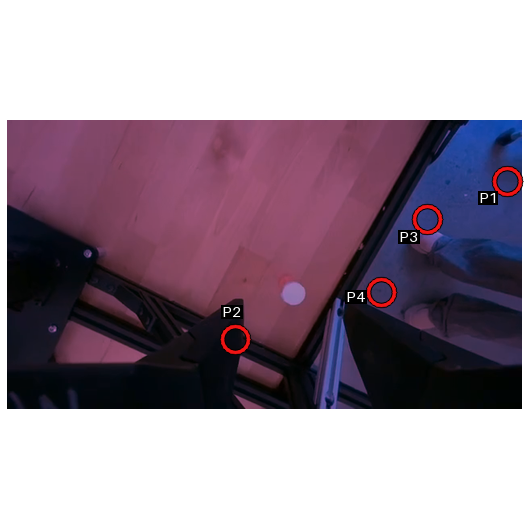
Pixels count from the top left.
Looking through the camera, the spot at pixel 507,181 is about 1.25 metres away.
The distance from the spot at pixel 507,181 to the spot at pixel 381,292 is 0.81 metres.
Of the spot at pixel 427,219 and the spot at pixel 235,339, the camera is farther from the spot at pixel 427,219.
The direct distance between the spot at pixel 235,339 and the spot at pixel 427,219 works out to 1.43 metres.
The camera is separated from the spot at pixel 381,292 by 1.29 metres.
